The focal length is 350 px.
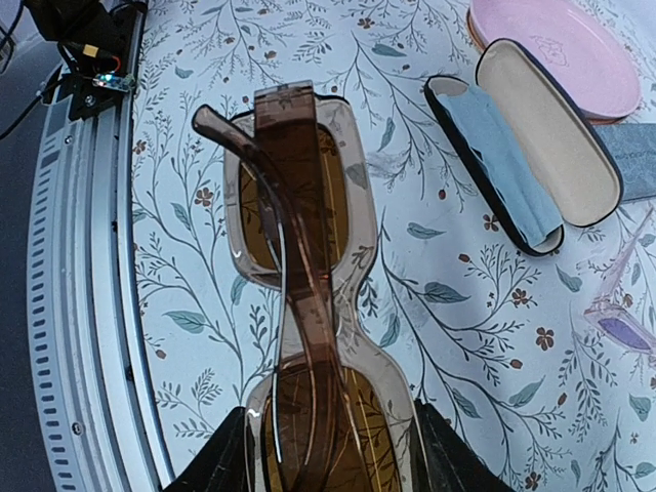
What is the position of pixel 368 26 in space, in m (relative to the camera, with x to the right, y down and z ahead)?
(0.039, -0.221, 0.307)

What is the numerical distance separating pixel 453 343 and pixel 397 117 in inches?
7.03

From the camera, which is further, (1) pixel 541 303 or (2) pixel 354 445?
(1) pixel 541 303

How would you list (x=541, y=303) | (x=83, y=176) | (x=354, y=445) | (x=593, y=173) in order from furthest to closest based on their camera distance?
1. (x=83, y=176)
2. (x=541, y=303)
3. (x=593, y=173)
4. (x=354, y=445)

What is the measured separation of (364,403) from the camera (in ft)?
0.255

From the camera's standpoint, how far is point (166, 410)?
20.7 centimetres

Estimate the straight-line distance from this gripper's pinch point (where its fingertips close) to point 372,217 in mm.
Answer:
61

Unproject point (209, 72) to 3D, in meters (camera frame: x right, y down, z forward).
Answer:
(-0.116, -0.166, 0.298)

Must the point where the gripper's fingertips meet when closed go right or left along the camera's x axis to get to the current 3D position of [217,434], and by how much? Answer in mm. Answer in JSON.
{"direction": "left", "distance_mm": 28}

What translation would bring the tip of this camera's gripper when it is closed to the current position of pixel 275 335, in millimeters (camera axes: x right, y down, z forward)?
(-37, 7, 126)

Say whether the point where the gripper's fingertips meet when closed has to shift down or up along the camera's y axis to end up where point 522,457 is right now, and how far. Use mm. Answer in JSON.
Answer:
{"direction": "down", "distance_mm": 94}

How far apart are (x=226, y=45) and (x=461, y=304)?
1.064 ft

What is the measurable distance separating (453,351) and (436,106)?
0.173 meters

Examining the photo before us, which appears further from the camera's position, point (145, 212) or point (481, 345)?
point (145, 212)

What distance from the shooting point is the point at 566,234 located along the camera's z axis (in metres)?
0.230

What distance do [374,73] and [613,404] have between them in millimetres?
341

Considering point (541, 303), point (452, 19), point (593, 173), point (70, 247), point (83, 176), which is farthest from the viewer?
point (452, 19)

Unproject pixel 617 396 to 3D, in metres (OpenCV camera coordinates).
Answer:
(0.222, 0.117, 0.188)

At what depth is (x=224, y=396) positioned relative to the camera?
20.9cm

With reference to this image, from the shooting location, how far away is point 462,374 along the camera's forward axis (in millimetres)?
206

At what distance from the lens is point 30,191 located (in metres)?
0.270

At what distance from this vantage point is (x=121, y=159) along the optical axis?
272 millimetres

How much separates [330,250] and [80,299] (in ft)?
0.825

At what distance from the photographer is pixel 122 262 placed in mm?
241

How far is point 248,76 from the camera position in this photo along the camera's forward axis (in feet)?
0.957

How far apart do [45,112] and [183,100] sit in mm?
210

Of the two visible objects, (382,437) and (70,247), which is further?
(70,247)
